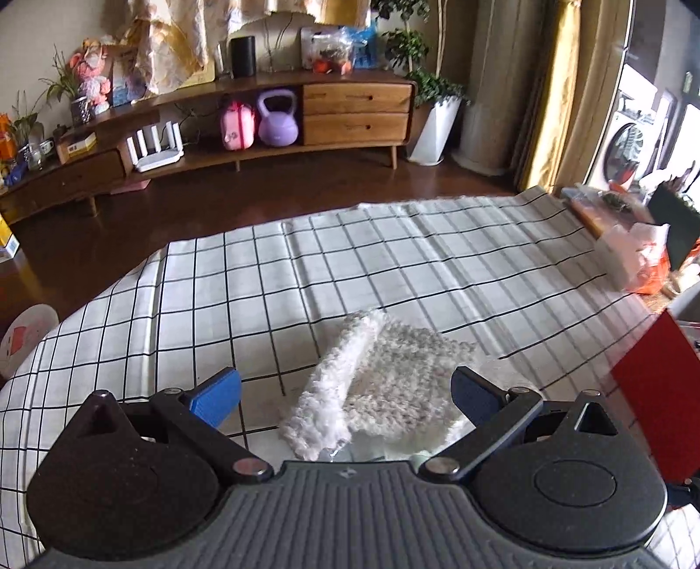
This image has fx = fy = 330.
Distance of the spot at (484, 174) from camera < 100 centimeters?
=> No
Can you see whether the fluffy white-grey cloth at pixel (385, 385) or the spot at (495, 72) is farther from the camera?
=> The spot at (495, 72) is farther.
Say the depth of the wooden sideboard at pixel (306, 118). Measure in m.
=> Maybe 1.305 meters.
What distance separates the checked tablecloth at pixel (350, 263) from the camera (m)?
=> Its depth is about 0.379 meters.
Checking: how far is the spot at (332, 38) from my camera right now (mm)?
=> Roughly 1136 millimeters.
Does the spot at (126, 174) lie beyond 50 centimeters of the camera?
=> Yes
